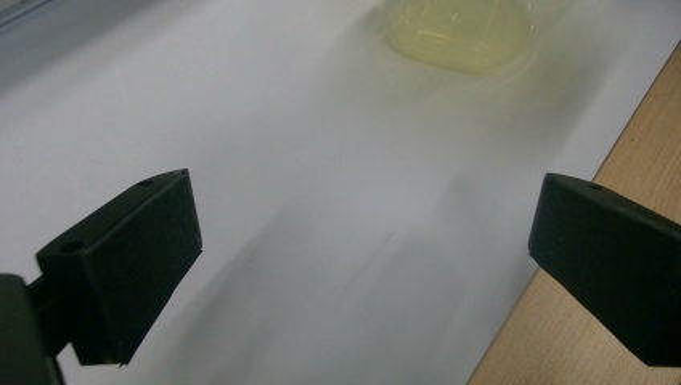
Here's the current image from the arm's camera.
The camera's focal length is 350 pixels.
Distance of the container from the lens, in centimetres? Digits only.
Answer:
17
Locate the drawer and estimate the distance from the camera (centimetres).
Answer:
no drawer in view
